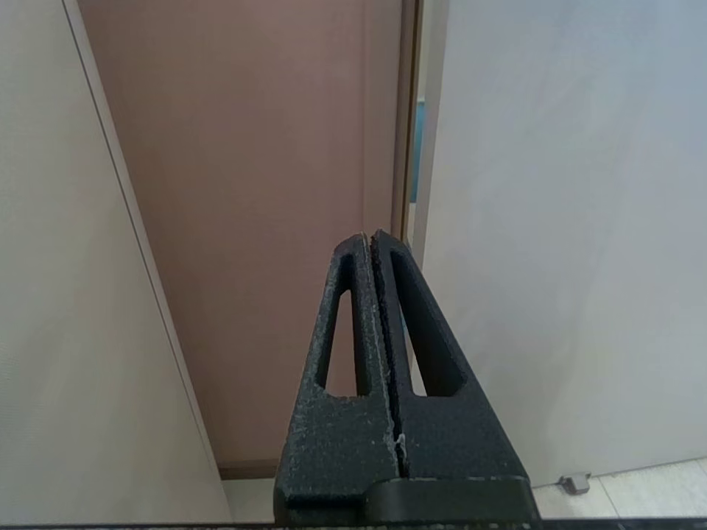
Prompt: Based on this photo, what's the distance between point (113, 483) and point (218, 192)? In cm, please. Answer in JSON.
Response: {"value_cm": 32.9}

Prompt: Based on this photo, what's the distance between point (111, 293) and point (505, 246)? In cm, please. Answer in JSON.
Response: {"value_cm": 39.5}

Prompt: Based on this photo, what's the distance between point (459, 197) and point (70, 456)? In cm, please. Answer in JSON.
Response: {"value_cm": 39.9}

Prompt: I need to know which is nearer the camera, point (218, 192) or point (111, 293). Answer in JSON.
Response: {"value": "point (111, 293)"}

